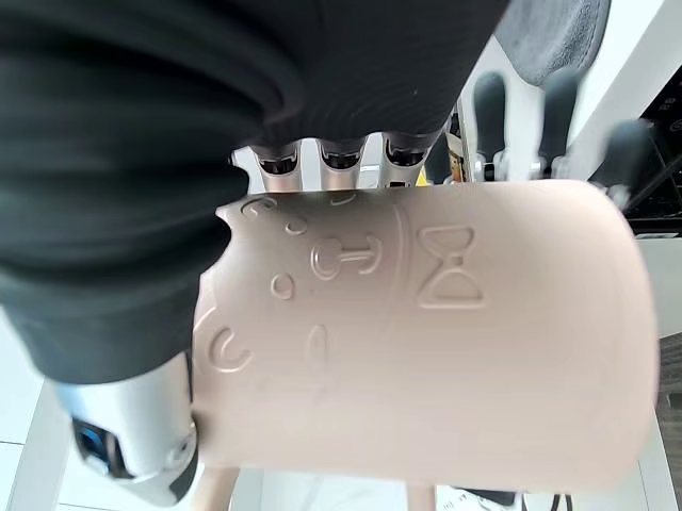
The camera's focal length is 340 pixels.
The picture puts point (239, 212) at a depth of 4 in.
Judging by eye, point (358, 443) is 3 in from the camera.
As for point (95, 64) and point (163, 325), the farther away is point (163, 325).
The straight-line distance between point (489, 351) and point (163, 325) is 3 in.
Point (167, 457) has a depth from the camera of 3 in.
The distance separating point (436, 108) and point (167, 457) is roughly 4 in.
The depth at point (436, 108) is 3 in.
Point (358, 443) and point (239, 212) are 3 in apart.
